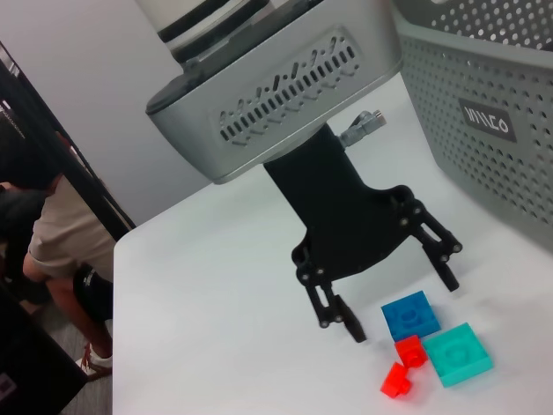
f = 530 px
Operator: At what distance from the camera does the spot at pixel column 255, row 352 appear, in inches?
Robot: 16.7 in
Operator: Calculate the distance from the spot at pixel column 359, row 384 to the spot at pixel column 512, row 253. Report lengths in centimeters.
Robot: 14.3 cm
